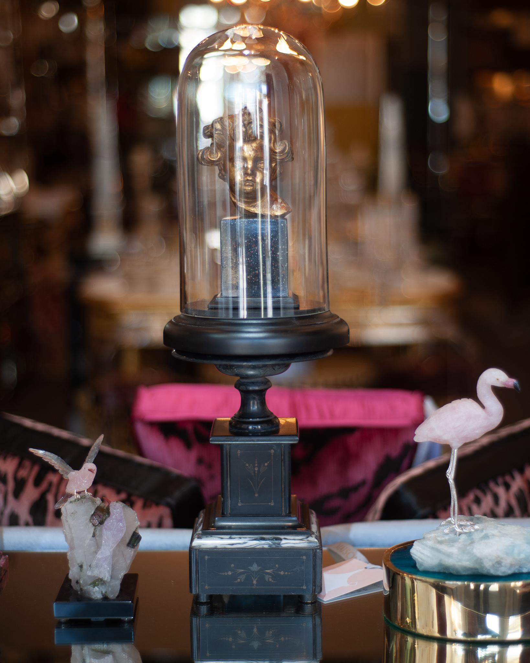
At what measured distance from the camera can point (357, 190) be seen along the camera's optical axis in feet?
16.8

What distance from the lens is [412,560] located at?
110 centimetres

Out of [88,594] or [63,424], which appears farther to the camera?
[63,424]

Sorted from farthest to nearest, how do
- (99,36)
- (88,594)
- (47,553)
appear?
(99,36)
(47,553)
(88,594)

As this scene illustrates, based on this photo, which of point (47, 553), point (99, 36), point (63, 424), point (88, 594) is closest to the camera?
point (88, 594)

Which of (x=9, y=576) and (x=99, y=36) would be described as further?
(x=99, y=36)

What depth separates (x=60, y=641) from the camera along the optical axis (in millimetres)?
1080

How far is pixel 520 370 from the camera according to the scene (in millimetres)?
5219

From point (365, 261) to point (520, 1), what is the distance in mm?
5359

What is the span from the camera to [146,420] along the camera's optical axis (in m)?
1.79

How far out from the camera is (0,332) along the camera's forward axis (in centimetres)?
500

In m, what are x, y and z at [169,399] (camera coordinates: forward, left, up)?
(1.83, 0.21, -0.15)

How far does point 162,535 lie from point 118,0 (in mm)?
7406

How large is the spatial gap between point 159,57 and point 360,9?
6.57 ft

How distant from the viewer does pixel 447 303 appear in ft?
13.0

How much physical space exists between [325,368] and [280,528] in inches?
101

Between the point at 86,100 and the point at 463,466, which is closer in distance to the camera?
the point at 463,466

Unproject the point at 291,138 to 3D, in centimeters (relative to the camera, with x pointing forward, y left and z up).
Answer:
(132, -4, 30)

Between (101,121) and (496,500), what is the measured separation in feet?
22.8

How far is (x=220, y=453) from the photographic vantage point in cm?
122

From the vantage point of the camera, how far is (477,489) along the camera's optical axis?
1.52m

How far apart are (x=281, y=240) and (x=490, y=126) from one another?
7.85 metres

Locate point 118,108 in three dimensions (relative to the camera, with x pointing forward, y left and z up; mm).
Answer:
(8133, 1401, 2130)
